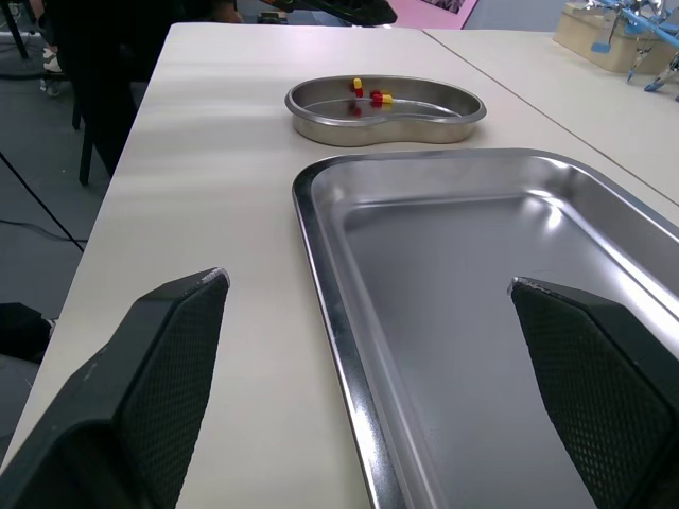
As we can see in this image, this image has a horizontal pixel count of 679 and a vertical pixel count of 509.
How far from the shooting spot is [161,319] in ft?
0.226

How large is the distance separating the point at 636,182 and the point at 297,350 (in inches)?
12.07

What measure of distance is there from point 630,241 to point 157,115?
37.3 cm

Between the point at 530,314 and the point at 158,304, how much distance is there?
0.253 ft

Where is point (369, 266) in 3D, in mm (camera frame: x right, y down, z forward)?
(15, 4, 224)

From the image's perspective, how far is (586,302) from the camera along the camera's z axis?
7.7 centimetres

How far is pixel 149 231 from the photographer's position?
23.9cm

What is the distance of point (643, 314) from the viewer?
0.212 m

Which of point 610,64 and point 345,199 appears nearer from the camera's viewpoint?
point 345,199

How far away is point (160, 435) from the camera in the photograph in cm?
6.4

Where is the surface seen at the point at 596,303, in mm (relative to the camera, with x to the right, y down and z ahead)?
(47, 8, 76)

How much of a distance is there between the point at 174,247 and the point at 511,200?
219 millimetres

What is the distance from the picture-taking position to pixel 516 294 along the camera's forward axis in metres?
0.099

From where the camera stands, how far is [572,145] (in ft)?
1.217

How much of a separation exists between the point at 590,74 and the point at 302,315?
1.848 ft

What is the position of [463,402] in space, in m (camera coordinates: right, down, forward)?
(0.049, 0.057, 0.166)

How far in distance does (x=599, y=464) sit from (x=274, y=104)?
38.6 centimetres

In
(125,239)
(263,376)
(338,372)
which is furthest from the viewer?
(125,239)

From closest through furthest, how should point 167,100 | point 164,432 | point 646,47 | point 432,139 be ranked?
point 164,432, point 432,139, point 167,100, point 646,47

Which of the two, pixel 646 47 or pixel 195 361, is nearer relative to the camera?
pixel 195 361

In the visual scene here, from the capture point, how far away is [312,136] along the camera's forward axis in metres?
0.333

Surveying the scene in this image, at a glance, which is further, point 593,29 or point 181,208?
point 593,29

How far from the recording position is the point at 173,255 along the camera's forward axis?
225 mm
